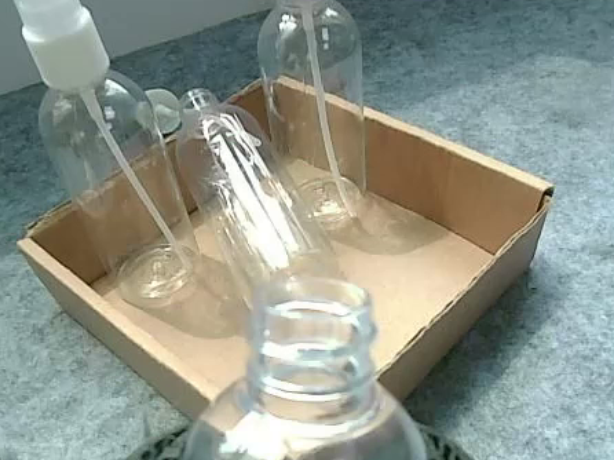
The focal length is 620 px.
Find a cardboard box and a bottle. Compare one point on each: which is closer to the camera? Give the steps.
Cardboard box: at (468, 214), depth ≈ 27.2 cm
Bottle: at (310, 37), depth ≈ 23.2 cm
Compare the depths: 23.2 < 27.2
Answer: bottle
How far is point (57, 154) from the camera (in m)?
0.224
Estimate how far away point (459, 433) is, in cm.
22.3
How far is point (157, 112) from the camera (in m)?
0.337
